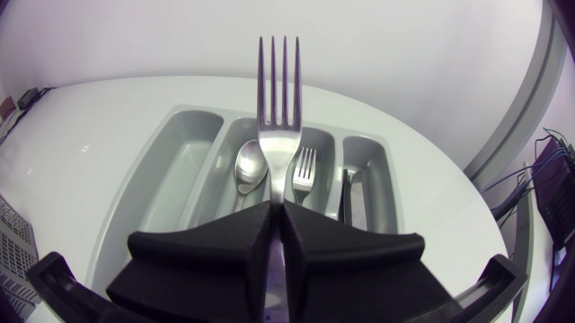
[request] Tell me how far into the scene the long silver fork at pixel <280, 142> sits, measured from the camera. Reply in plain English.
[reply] Maybe 97 millimetres.
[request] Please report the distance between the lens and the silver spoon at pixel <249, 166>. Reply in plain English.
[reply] About 238 millimetres.
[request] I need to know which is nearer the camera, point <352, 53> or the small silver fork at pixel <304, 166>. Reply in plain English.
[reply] The small silver fork at pixel <304, 166> is nearer the lens.
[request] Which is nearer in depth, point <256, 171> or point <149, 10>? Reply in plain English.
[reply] Point <256, 171> sits closer.
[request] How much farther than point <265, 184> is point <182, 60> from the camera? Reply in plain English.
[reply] By about 191 millimetres.
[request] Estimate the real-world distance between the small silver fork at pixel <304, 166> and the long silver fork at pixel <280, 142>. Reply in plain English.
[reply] Looks like 152 millimetres.
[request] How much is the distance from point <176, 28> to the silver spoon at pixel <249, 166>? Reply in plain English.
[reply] That's roughly 377 millimetres.
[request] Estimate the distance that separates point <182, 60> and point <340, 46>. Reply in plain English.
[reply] My estimate is 365 millimetres.
